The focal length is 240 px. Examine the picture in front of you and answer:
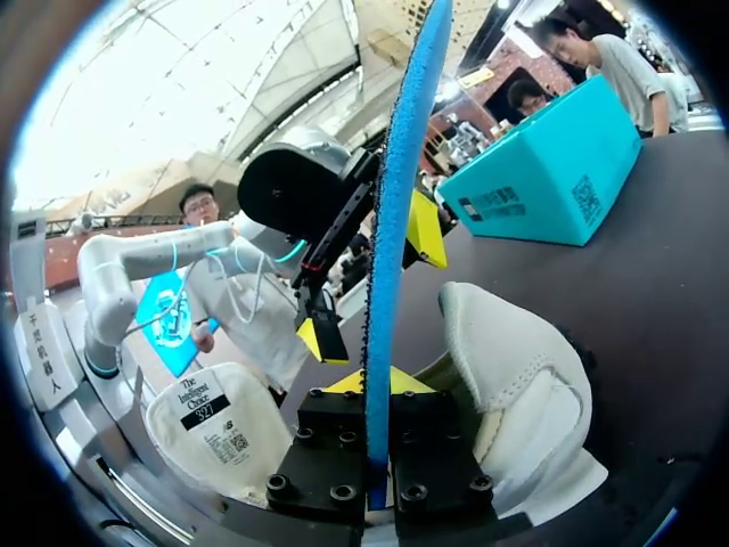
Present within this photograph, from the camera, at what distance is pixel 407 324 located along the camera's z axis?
0.417 m

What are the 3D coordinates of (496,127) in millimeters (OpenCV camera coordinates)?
(2540, -3372, 4038)

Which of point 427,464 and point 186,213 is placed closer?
point 427,464

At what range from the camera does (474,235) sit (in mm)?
519

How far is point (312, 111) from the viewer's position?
496.5cm

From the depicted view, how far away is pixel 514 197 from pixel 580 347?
213 millimetres

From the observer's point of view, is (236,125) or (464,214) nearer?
(464,214)

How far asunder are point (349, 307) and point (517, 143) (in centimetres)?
118.3

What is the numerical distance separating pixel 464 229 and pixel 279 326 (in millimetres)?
776

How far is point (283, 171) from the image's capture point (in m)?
0.137

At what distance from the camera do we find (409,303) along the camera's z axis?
1.641 ft

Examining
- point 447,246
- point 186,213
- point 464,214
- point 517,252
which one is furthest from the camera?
point 186,213

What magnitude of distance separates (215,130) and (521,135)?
19.130ft

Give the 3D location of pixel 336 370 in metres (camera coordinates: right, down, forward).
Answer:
(-0.092, 0.190, 0.475)

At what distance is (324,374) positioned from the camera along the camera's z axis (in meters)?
0.512

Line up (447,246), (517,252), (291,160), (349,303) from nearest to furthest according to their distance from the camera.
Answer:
(291,160)
(517,252)
(447,246)
(349,303)

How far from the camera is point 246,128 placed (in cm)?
409.3

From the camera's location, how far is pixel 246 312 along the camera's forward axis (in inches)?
33.75

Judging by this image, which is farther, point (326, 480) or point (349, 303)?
point (349, 303)

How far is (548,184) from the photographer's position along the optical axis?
188 millimetres

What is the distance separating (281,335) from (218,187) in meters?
5.593

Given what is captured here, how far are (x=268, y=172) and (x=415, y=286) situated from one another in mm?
463

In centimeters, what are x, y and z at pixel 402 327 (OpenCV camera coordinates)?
(3.9, 8.4, 42.0)
